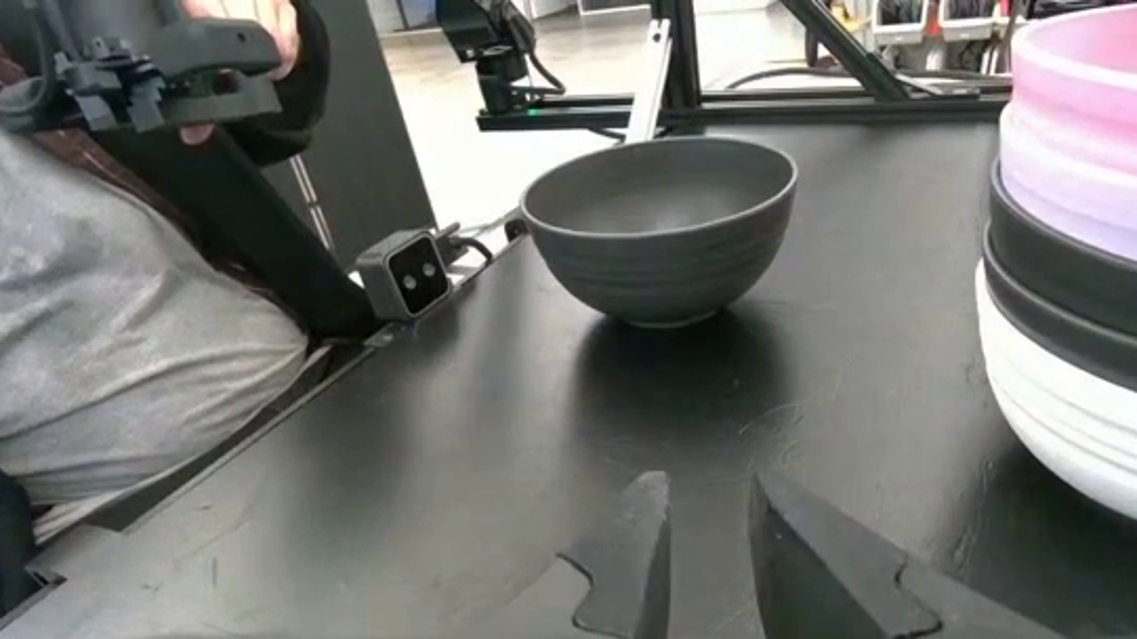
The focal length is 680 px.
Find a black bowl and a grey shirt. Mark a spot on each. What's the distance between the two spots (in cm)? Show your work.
Black bowl: pixel (618, 242), depth ≈ 31.1 cm
Grey shirt: pixel (131, 356), depth ≈ 45.5 cm
Difference across the image ≈ 33.8 cm
Depth difference = 45.5 − 31.1 = 14.4 cm
Total distance = √(difference across the image² + depth difference²) = √(33.8² + 14.4²) = 36.7 cm
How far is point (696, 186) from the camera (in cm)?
42.5
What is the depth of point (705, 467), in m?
0.290
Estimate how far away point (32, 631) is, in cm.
26.2
